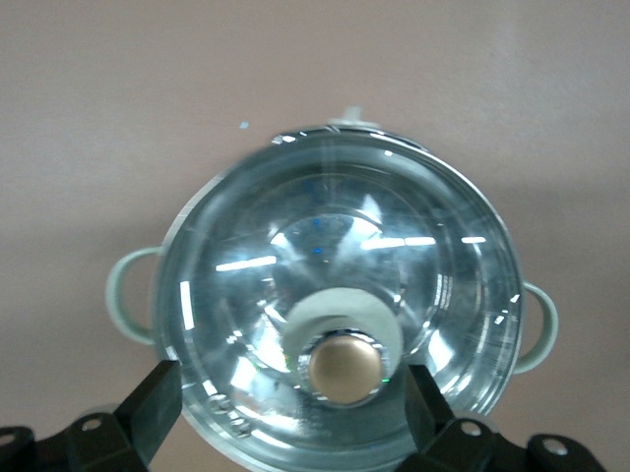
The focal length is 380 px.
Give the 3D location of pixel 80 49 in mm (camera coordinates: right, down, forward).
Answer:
(-215, -173, 342)

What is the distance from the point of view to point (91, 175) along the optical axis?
36.1cm

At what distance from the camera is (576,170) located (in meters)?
0.366

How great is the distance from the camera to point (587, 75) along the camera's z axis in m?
0.352

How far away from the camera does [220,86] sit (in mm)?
348

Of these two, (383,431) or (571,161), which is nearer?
(383,431)

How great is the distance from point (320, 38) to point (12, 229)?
0.348 m

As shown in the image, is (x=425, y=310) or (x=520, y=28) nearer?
(x=425, y=310)

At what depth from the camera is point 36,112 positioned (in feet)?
1.151

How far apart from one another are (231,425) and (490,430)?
0.203m

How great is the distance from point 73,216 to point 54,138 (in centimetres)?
7.5

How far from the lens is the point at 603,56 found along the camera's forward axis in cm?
35.0

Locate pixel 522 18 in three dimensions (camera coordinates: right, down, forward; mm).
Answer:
(185, -202, 343)

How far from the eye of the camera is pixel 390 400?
0.288 m

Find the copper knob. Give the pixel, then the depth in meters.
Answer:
(346, 368), 0.190 meters

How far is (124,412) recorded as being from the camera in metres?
0.115

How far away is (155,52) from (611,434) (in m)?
0.610

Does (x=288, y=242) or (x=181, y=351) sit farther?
(x=288, y=242)
